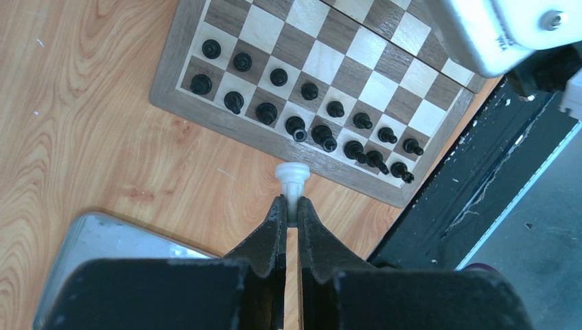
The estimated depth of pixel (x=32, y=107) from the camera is 10.8 inches.
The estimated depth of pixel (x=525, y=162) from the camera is 14.4 inches.
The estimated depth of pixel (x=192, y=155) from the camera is 12.3 inches.
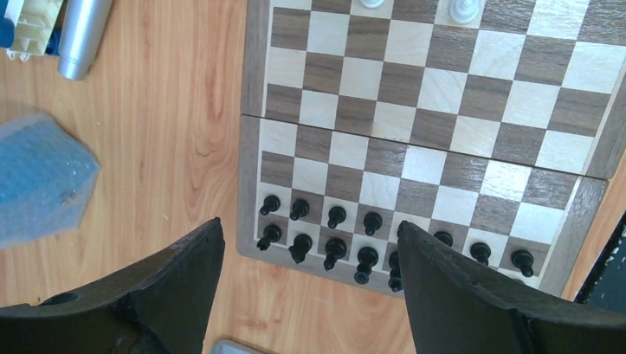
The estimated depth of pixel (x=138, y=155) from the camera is 16.1 inches.
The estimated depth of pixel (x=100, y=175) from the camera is 17.1 inches.
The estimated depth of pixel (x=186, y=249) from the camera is 4.2 inches.
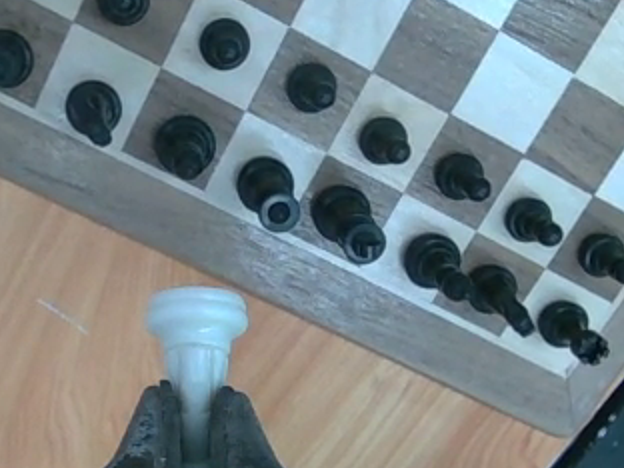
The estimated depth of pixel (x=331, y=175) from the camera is 11.7 inches.
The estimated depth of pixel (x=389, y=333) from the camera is 12.6 inches.
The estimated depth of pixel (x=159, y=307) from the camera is 5.6 inches.
